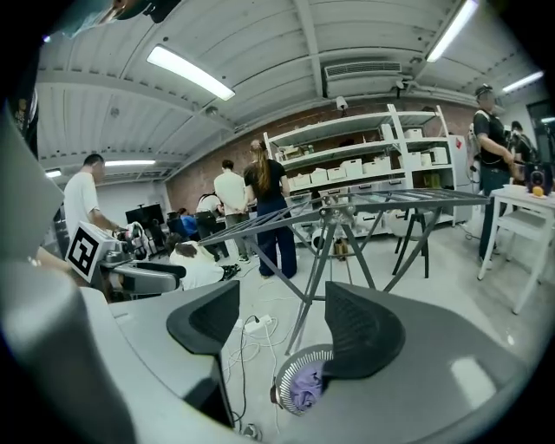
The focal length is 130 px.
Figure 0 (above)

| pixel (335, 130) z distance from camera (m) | 1.8 |
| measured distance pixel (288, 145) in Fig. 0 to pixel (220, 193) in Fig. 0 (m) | 1.5 |
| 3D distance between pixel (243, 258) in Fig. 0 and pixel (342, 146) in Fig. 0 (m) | 2.3 |
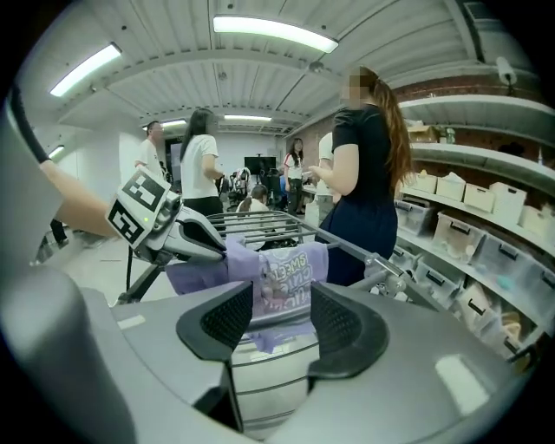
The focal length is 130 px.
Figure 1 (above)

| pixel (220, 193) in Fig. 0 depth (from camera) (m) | 1.9 |
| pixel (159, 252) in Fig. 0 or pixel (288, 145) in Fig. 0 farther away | pixel (159, 252) in Fig. 0 |
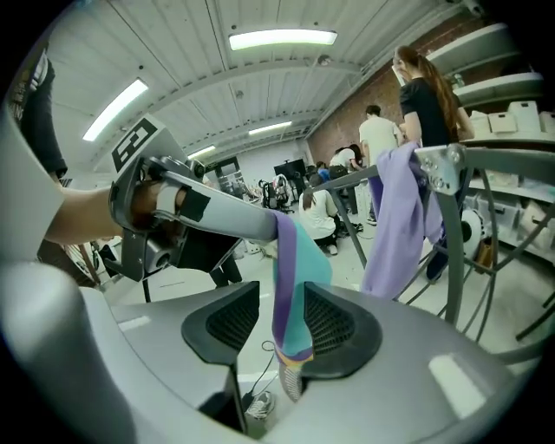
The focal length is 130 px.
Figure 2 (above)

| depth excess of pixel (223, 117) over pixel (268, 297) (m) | 1.4 |
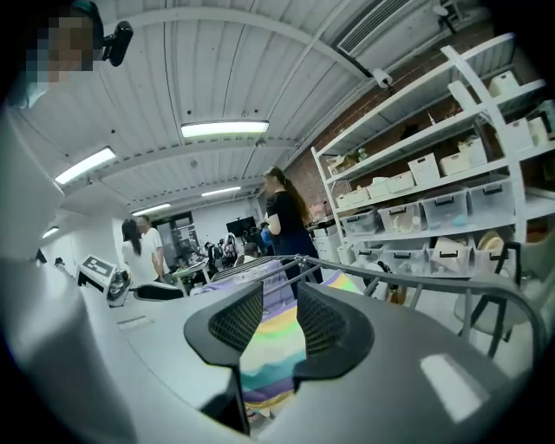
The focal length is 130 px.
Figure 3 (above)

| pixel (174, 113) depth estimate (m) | 1.2 |
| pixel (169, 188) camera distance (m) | 3.0 |
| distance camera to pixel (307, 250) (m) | 1.1 |
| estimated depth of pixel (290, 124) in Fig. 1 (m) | 3.8 |
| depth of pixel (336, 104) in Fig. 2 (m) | 2.5 |
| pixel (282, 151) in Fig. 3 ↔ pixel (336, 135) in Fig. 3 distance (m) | 1.7 |
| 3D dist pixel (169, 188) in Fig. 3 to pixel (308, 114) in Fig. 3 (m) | 4.0 |
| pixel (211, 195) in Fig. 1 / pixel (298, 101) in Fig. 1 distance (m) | 3.3 |
